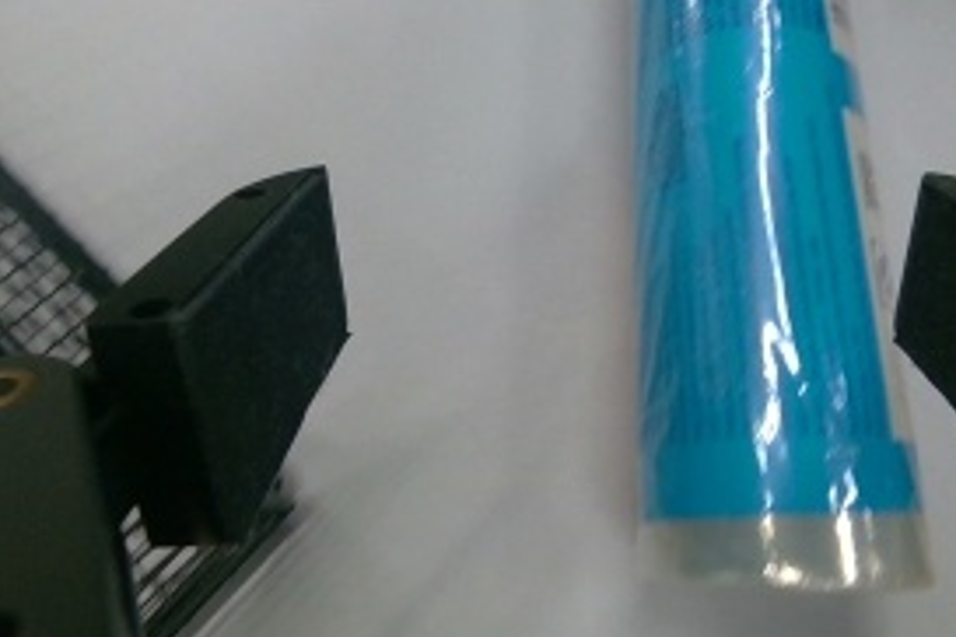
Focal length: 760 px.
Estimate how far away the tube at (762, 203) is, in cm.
17.2
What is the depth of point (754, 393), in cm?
15.1
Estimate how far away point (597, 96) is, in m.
0.237
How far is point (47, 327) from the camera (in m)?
0.201
